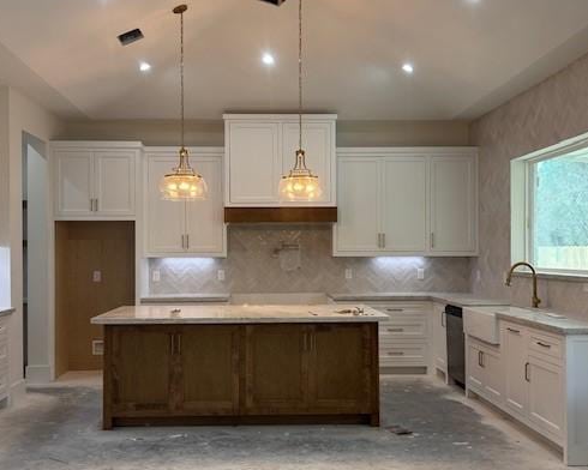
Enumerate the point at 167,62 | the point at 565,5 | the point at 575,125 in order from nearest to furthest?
the point at 565,5 < the point at 575,125 < the point at 167,62

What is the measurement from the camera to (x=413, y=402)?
5.69 metres

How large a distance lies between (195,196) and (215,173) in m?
2.28

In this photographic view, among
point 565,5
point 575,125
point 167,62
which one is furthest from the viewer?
point 167,62

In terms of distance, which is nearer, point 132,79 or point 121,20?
point 121,20

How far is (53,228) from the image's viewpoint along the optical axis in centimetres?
670

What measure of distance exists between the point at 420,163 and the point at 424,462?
3.93 m

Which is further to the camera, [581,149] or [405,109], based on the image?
[405,109]

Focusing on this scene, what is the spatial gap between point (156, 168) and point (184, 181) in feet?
7.99

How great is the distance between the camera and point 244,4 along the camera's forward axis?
5719mm

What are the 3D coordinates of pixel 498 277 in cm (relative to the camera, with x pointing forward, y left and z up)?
(657, -212, -44)

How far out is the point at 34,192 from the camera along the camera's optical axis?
661cm

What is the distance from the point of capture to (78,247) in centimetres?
720

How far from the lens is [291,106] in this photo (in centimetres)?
711

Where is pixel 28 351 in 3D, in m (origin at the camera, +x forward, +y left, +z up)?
(6.62, 2.83, -1.25)

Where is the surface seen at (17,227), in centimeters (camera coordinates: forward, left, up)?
(581, 257, 7)

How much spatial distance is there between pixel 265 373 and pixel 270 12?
326cm

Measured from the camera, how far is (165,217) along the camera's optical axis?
6.97 metres

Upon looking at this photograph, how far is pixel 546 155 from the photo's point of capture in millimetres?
5733

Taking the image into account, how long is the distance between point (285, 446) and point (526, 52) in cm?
348

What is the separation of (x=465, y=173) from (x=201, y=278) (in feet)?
10.6

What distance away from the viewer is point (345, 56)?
6.44 metres

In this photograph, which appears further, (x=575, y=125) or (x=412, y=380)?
(x=412, y=380)
